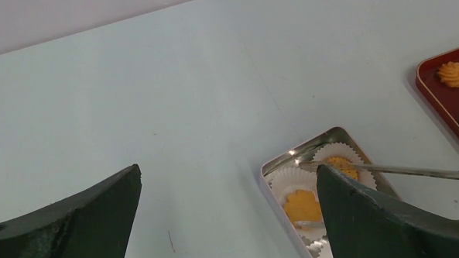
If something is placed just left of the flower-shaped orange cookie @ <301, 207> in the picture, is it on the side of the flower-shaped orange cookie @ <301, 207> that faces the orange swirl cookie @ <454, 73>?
no
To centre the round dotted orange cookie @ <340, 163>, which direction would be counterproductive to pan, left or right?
left
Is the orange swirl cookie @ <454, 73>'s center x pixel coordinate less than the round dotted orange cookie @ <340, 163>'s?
no
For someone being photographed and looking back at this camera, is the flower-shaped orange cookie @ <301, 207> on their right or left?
left
